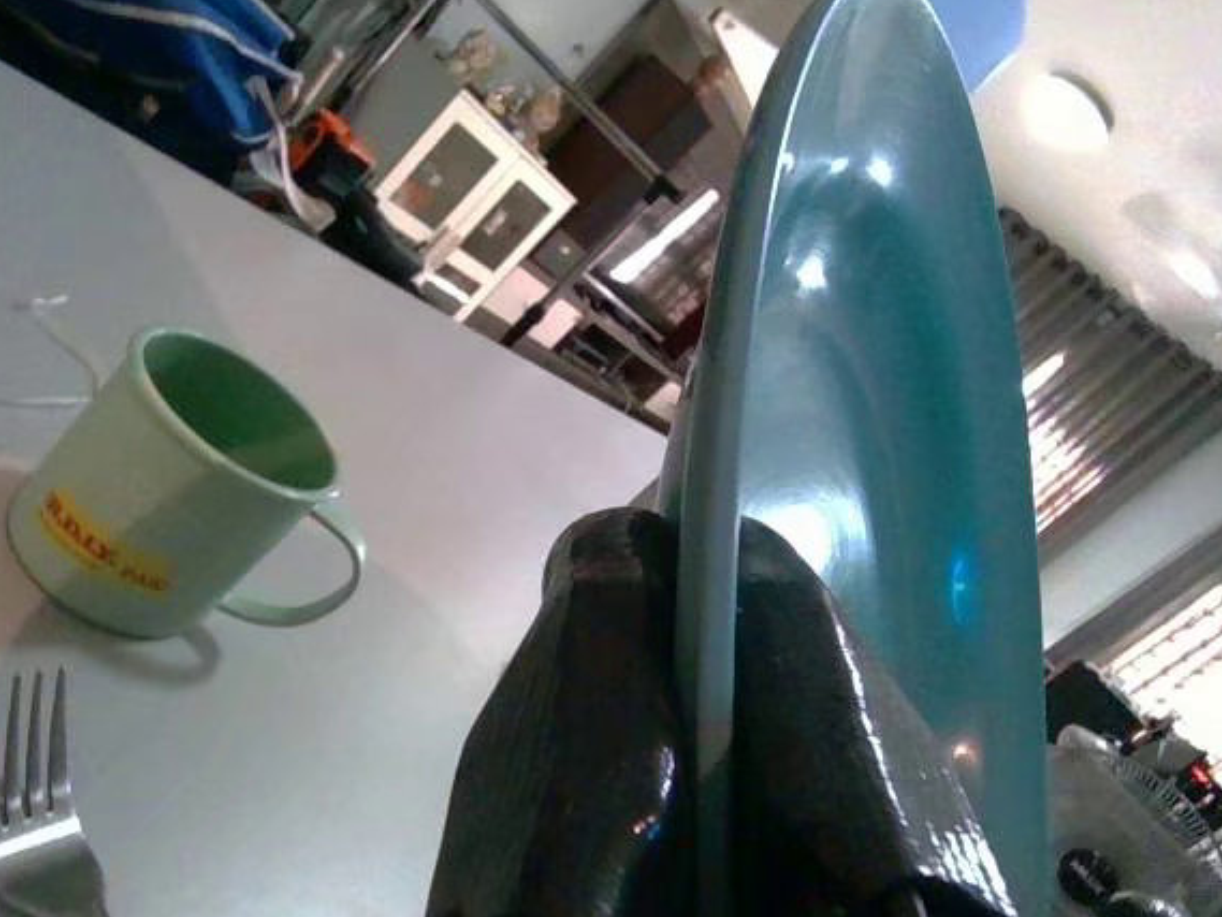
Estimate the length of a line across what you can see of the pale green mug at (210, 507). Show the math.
Real size ~ 10.2 cm
Endpoints: (116, 633), (293, 398)
Size in pixels = sqrt((293 - 116)**2 + (633 - 398)**2) = 294 px
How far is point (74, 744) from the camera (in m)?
0.25
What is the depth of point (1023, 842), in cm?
20.0
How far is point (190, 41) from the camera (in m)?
0.72
